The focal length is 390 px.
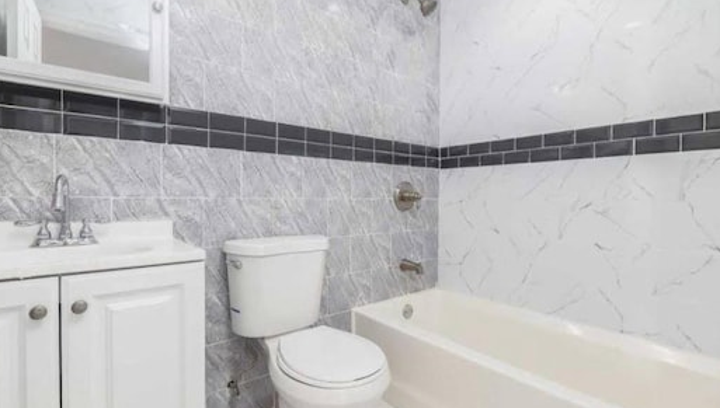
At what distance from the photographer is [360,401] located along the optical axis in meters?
1.04

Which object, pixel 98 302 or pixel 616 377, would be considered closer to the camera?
pixel 98 302

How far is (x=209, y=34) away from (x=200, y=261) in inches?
34.5

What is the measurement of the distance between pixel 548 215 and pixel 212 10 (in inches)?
63.3

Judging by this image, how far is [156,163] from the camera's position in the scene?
52.2 inches

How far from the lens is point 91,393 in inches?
30.4

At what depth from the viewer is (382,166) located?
6.32 feet

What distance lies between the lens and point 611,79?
55.5 inches

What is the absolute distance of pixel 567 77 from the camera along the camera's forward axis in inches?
63.4

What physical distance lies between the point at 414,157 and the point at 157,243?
1304mm

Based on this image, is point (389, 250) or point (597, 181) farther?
point (389, 250)

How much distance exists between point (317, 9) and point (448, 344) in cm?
127

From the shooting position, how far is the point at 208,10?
4.47 feet

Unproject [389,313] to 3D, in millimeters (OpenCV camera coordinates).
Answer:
(135, 507, 1821)

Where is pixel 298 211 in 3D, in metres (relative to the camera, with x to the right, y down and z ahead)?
(-0.26, 0.03, 1.65)

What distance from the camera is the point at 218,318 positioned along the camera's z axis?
4.81ft

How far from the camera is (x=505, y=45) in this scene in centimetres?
157

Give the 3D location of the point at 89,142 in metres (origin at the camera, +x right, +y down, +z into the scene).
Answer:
(-0.85, -0.19, 1.21)

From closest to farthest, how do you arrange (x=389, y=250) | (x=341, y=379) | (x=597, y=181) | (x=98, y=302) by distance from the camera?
1. (x=98, y=302)
2. (x=341, y=379)
3. (x=597, y=181)
4. (x=389, y=250)

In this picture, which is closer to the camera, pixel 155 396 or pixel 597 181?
pixel 155 396

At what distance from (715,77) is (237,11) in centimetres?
156

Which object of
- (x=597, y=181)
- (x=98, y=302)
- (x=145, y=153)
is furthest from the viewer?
(x=597, y=181)

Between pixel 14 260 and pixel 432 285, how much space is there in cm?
177
